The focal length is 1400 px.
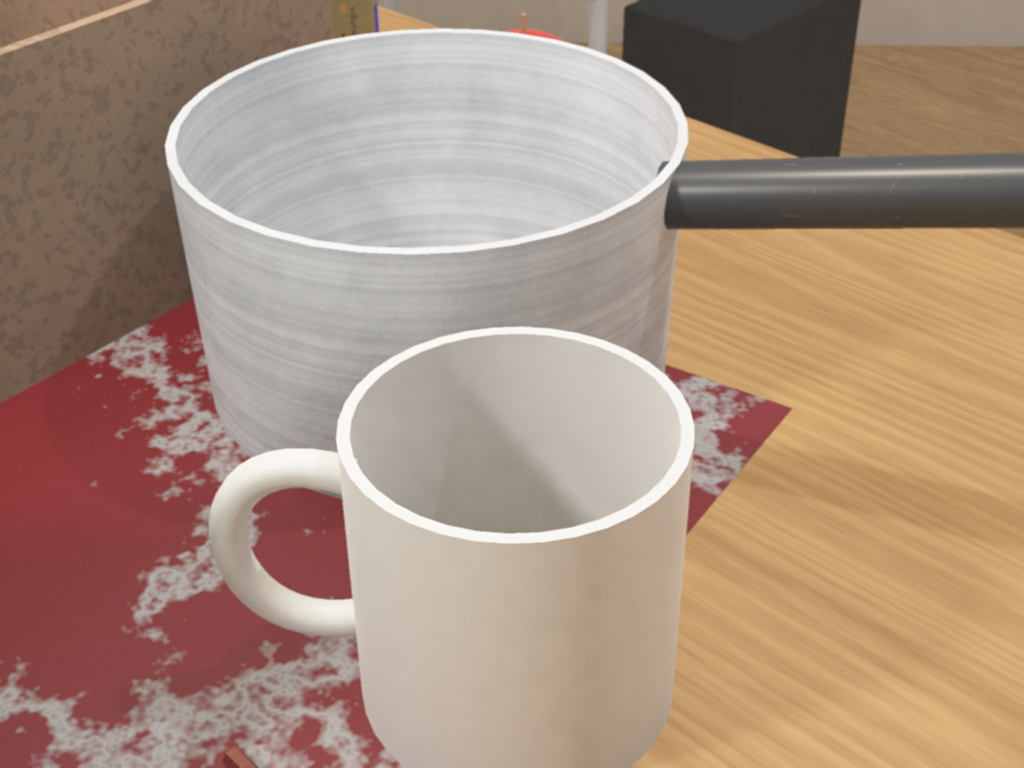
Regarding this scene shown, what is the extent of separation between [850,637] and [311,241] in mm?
191

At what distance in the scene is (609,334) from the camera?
0.436 m

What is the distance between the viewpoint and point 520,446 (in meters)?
0.393

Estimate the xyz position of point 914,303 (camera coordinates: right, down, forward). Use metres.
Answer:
(0.157, -0.031, 0.547)

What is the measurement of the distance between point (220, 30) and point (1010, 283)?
1.056ft

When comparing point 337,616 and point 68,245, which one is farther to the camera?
point 68,245

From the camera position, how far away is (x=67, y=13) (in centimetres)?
66.7

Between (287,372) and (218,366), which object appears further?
(218,366)

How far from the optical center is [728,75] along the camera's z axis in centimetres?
222.9

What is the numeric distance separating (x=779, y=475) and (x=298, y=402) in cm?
15.8

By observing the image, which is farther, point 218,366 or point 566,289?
point 218,366

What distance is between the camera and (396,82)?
53.6cm

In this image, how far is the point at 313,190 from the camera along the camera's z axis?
544mm

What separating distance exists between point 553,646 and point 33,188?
0.263m

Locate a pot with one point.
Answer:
[474,178]

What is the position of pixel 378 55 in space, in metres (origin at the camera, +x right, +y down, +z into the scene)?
(-0.050, -0.124, 0.529)

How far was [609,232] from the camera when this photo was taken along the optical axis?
412mm

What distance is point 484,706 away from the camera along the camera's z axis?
33.4cm
